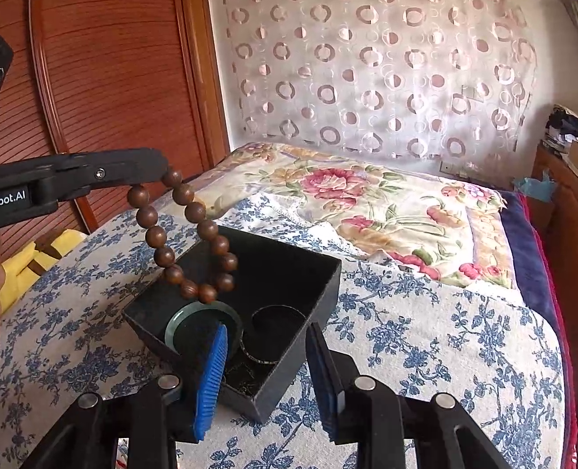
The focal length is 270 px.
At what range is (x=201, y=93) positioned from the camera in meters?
1.18

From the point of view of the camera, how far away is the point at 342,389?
0.07m

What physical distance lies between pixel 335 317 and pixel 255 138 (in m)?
2.20

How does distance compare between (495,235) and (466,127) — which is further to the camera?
(466,127)

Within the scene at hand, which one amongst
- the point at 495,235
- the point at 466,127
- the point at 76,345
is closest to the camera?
the point at 76,345

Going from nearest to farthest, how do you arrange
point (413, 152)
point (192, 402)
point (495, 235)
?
1. point (192, 402)
2. point (495, 235)
3. point (413, 152)

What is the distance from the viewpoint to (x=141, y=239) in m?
0.36

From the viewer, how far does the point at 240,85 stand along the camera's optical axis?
1984 millimetres

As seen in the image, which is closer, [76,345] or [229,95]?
[76,345]

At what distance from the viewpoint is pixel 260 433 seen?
5.94 inches

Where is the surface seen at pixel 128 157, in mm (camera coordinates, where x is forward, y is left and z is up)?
(116, 79, 41)

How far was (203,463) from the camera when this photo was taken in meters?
0.13

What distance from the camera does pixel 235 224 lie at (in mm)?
805

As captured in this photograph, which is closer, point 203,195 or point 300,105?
point 203,195

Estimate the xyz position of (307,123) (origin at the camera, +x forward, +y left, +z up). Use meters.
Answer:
(1.984, -0.152, 0.863)

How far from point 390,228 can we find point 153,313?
2.530 feet

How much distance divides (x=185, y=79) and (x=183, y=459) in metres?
1.36

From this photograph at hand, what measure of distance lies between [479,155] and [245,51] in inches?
74.43

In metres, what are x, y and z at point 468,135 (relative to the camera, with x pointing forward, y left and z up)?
(1.506, -1.245, 0.714)

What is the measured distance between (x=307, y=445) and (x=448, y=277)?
0.64 metres

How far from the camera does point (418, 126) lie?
1.66 meters

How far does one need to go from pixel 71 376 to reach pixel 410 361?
1.033ft

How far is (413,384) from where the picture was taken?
173 millimetres
